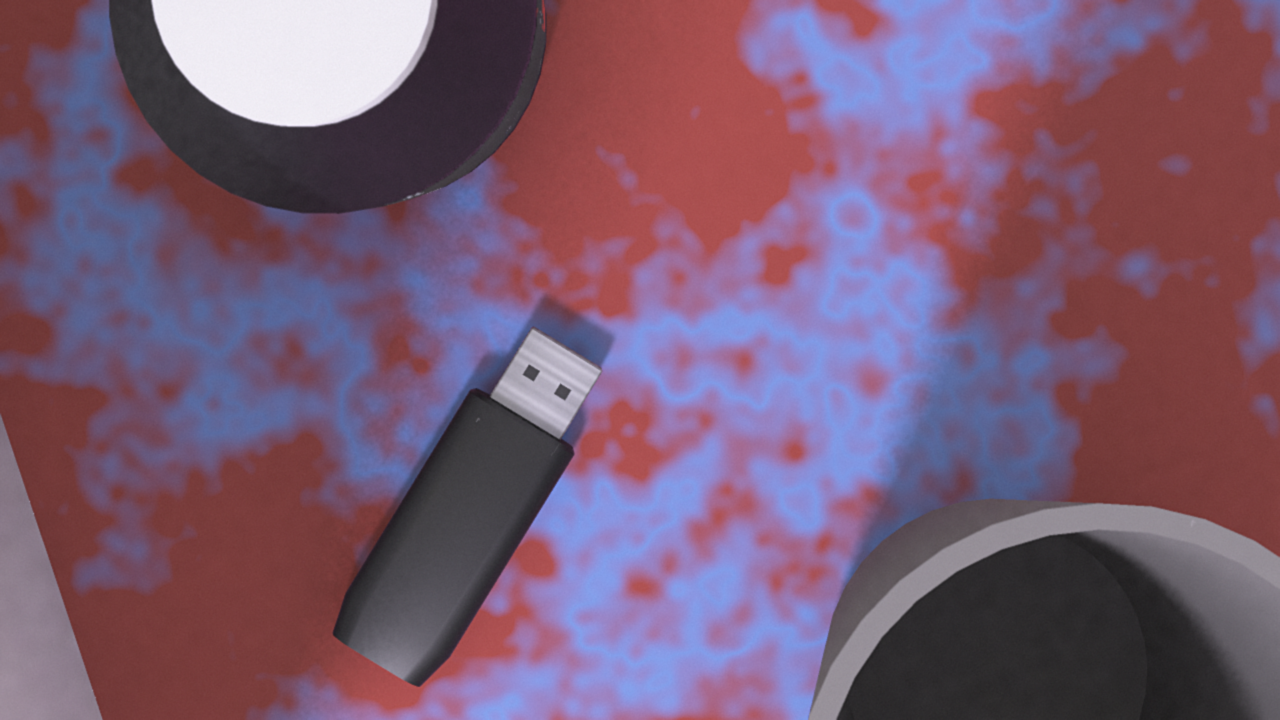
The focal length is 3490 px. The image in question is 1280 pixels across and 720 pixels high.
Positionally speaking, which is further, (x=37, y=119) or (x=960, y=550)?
(x=37, y=119)

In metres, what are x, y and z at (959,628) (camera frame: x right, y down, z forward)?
(0.047, 0.039, 0.508)

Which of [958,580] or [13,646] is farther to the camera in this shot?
[958,580]

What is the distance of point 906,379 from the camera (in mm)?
510

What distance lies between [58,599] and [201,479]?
2.7 centimetres

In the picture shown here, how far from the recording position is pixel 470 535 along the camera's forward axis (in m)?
0.501

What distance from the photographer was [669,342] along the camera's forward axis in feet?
1.669

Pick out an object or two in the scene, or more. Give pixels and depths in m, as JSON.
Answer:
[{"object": "USB stick", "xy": [466, 512], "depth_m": 0.500}]

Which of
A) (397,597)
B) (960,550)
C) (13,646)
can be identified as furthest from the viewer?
(397,597)

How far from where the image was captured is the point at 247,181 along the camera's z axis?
1.342 feet

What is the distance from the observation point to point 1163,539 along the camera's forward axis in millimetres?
412

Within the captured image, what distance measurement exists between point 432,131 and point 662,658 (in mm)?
131

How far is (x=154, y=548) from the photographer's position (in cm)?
51.0

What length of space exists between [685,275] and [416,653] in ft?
0.221

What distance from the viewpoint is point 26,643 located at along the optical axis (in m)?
0.475

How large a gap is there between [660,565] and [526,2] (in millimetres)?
124

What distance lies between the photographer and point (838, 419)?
0.510 meters

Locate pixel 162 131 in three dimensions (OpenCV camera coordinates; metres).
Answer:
(-0.056, -0.027, 0.412)
